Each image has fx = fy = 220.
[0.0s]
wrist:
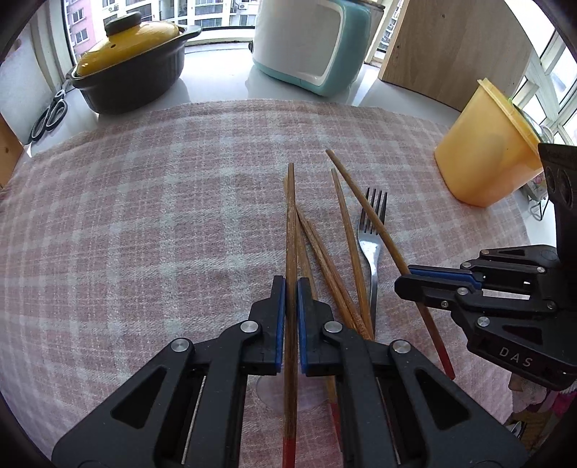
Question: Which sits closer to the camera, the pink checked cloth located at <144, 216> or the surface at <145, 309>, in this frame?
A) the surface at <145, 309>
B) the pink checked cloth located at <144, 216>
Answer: A

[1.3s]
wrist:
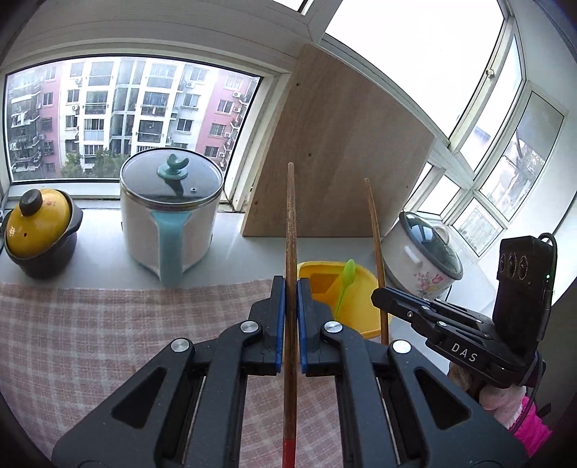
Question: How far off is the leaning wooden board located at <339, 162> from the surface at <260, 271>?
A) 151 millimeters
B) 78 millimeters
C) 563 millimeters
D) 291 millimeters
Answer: D

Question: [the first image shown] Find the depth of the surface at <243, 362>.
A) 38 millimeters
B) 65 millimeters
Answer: B

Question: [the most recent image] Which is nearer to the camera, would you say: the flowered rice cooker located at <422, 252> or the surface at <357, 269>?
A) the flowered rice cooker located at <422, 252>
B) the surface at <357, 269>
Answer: B

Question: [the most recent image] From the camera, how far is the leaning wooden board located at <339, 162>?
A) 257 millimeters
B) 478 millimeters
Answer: B

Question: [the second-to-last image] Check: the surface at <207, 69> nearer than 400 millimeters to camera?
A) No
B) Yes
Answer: B

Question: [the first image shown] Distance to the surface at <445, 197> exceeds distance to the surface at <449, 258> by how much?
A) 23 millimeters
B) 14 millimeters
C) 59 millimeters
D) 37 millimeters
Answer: D

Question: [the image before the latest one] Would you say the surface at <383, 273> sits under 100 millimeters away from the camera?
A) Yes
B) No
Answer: B

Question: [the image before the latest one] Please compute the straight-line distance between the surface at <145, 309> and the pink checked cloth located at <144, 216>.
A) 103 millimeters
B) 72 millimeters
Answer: B

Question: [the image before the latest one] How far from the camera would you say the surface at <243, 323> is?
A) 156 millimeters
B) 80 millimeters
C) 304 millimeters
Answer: B

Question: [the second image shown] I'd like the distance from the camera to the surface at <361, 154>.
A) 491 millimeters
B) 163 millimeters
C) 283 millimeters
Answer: A

